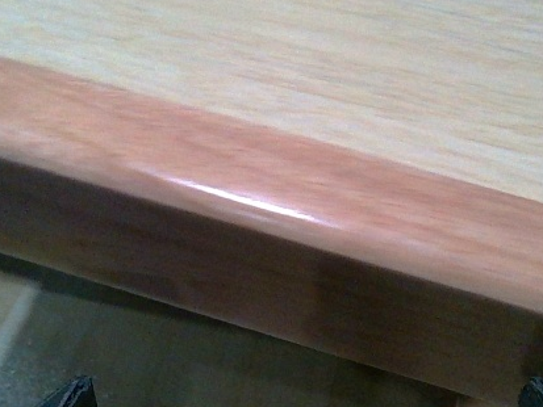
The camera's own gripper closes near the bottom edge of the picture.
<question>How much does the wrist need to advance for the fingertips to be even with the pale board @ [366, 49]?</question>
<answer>6.5 cm</answer>
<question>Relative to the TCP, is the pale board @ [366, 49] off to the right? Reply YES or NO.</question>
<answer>YES</answer>
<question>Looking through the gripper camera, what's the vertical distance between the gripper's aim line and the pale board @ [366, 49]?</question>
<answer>5.4 cm up</answer>
